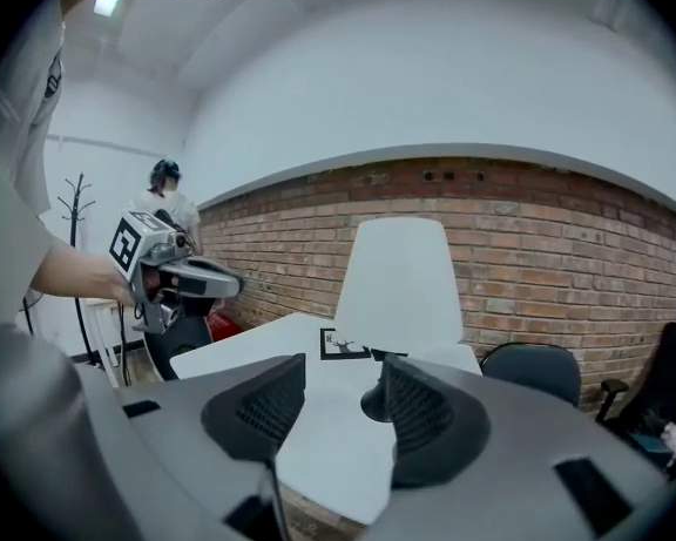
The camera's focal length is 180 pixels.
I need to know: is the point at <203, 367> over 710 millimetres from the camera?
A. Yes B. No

B

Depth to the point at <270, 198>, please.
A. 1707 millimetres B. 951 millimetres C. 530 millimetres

B

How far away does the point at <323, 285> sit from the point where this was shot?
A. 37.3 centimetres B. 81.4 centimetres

B

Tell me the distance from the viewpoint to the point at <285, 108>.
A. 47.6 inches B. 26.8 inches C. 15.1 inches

B

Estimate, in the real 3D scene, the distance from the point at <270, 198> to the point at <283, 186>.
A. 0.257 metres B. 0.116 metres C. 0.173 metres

B

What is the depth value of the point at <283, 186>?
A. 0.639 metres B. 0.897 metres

B

